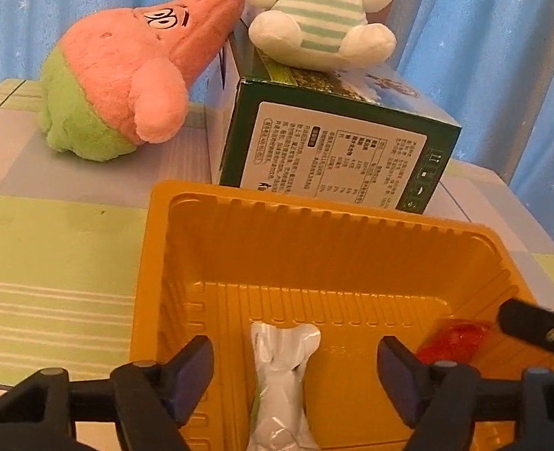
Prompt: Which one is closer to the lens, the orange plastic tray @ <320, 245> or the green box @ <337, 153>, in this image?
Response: It's the orange plastic tray.

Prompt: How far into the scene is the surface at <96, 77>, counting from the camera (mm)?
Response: I'd estimate 333 millimetres.

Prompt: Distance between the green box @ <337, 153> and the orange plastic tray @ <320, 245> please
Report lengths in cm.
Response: Roughly 9.2 centimetres.

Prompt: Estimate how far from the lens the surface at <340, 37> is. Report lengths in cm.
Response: Roughly 31.5 centimetres.

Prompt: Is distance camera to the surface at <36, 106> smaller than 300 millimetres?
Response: No.

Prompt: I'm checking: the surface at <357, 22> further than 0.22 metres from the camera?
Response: Yes.

